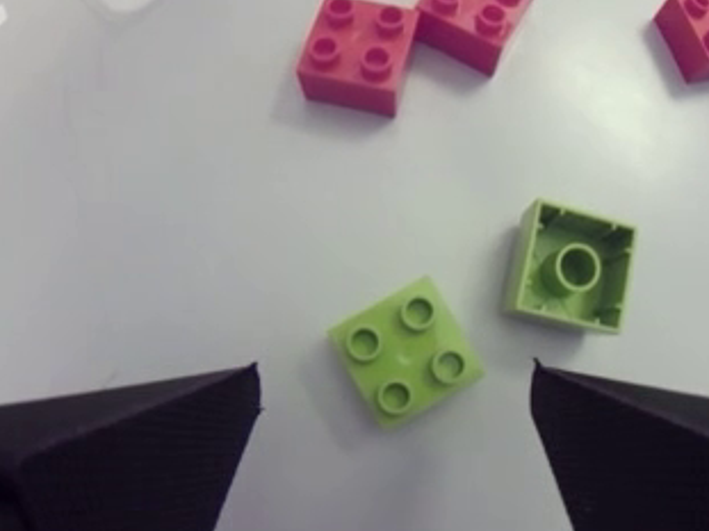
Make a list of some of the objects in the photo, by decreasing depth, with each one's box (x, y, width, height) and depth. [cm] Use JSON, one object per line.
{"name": "lime green toy brick", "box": [504, 201, 132, 132], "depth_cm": 14.2}
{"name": "lime green toy brick", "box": [328, 276, 155, 150], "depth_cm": 13.4}

